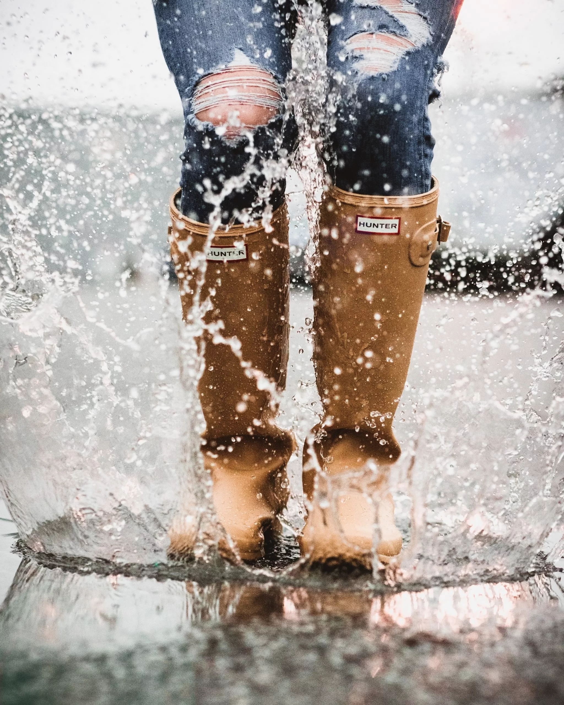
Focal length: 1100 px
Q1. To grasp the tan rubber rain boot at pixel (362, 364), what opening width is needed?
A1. 0.11 m

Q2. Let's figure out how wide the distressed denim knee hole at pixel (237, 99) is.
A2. 0.10 m

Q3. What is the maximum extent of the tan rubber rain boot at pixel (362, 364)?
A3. 0.42 m

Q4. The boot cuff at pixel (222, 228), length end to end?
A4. 0.13 m

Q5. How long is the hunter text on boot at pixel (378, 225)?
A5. 0.05 m

